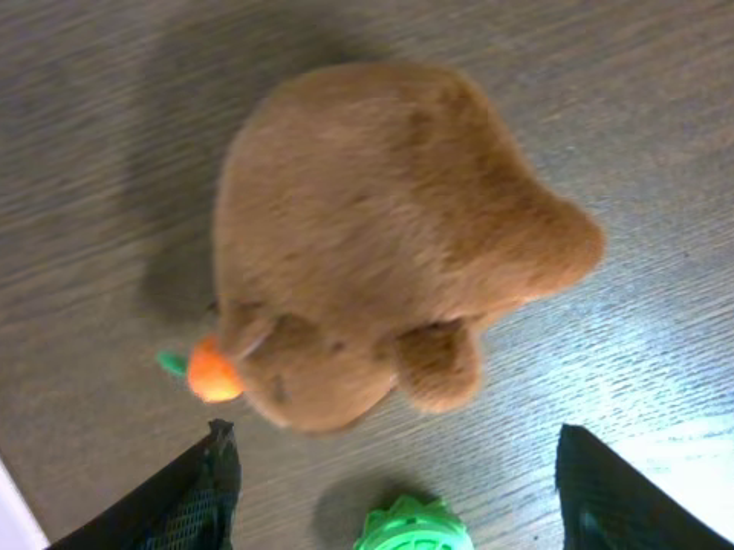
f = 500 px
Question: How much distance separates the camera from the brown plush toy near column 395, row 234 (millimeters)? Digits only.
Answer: 117

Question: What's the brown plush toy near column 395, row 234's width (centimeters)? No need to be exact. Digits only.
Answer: 10

